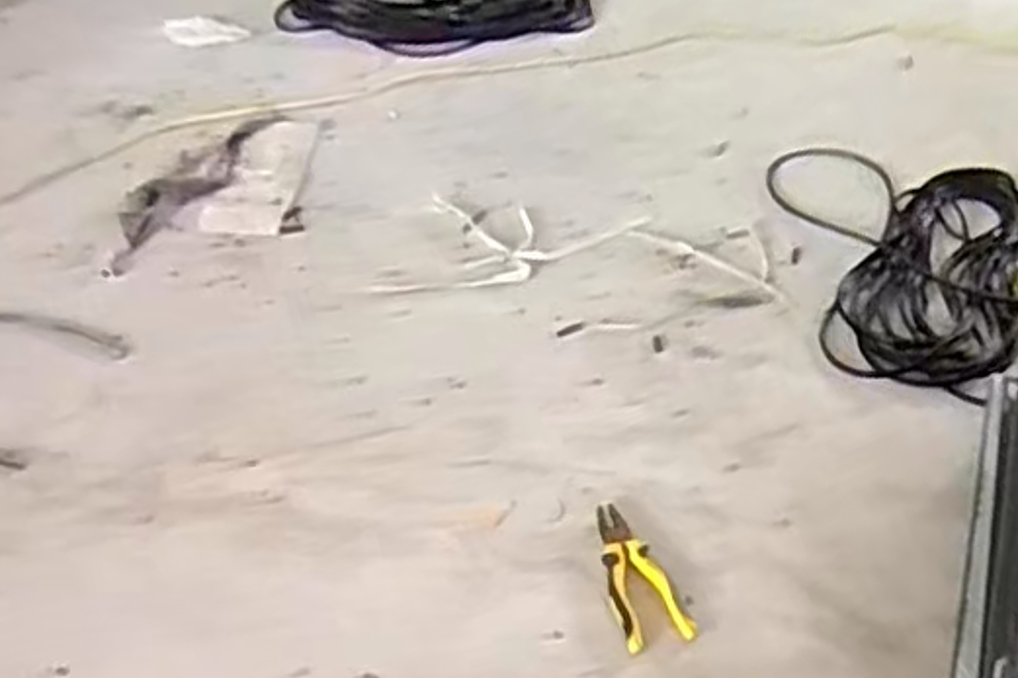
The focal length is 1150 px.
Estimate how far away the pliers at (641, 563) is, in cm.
124.9
